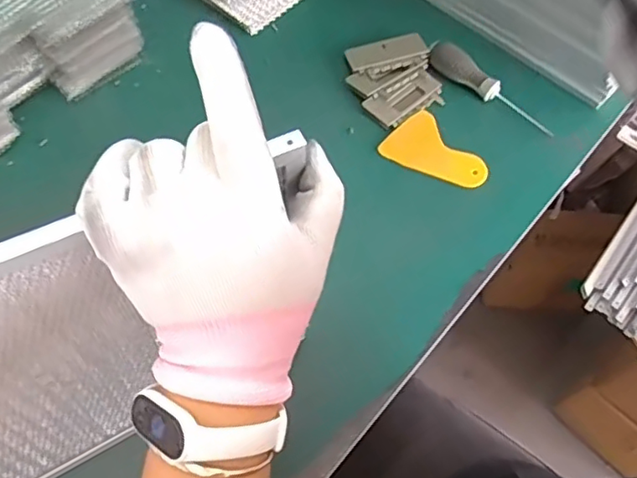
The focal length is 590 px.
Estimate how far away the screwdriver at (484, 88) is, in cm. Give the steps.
Edge pixels: (432, 45), (553, 136)
True span parallel to the image plane ≈ 16.0 cm
Span in the image = √((553 − 432)² + (136 − 45)²) = 151 px
Distance from the camera = focal length × true span / span in the image = 590 × 16.0 / 151 = 62.5 cm
